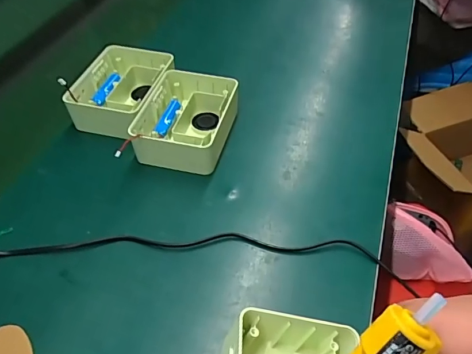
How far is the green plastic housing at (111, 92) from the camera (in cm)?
56.6
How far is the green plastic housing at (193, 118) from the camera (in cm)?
53.3
